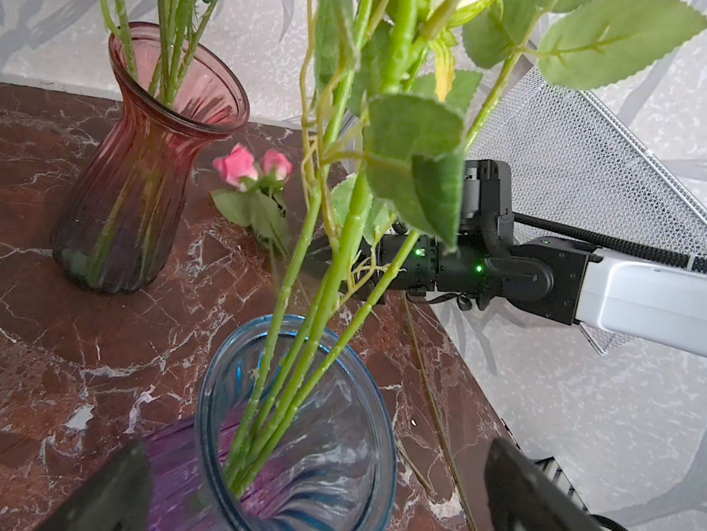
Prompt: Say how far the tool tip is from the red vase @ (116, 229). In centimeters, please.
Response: Distance from the claw tips to the red vase @ (116, 229) is estimated at 29.9 centimeters.

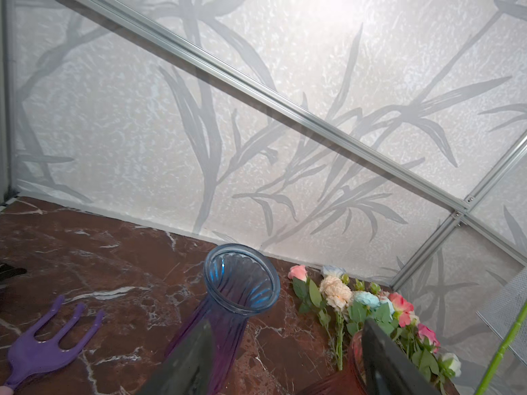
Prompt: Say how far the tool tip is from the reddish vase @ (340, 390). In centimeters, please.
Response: Distance from the claw tips to the reddish vase @ (340, 390) is estimated at 27.6 centimeters.

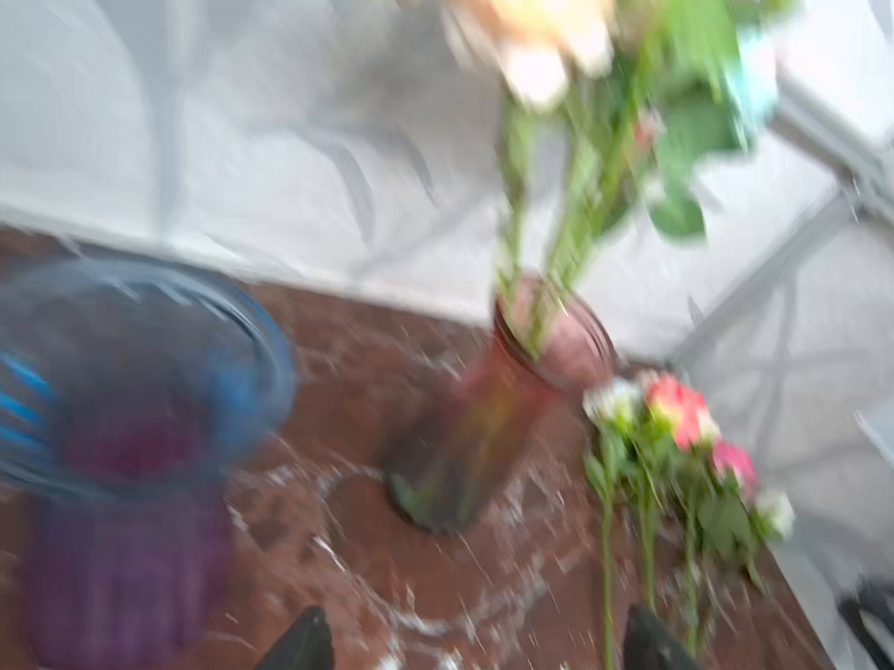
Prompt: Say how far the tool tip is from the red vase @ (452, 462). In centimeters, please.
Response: Distance from the claw tips to the red vase @ (452, 462) is estimated at 29.2 centimeters.

